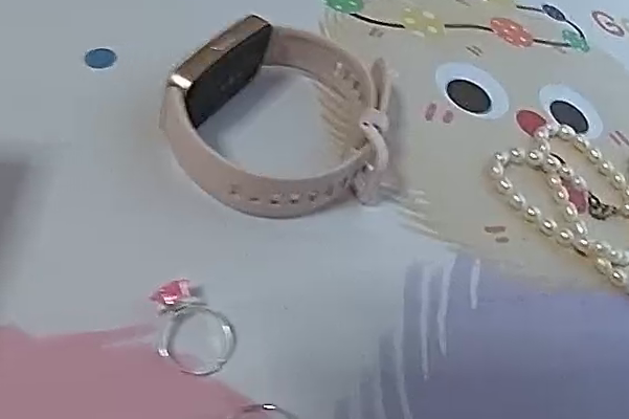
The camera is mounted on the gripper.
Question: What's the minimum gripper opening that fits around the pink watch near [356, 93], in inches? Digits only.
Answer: 2.4

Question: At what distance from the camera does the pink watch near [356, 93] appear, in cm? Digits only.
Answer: 18.9

